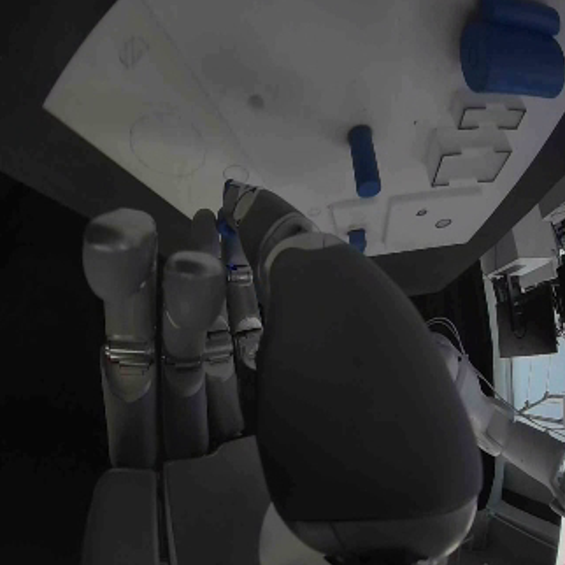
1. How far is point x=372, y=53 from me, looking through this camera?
It's 10 centimeters away.
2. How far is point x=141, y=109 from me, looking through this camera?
It's 13 centimeters away.
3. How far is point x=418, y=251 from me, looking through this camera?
It's 38 centimeters away.
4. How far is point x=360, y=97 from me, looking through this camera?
It's 12 centimeters away.
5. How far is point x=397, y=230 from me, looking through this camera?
It's 29 centimeters away.
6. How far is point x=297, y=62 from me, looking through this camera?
It's 10 centimeters away.
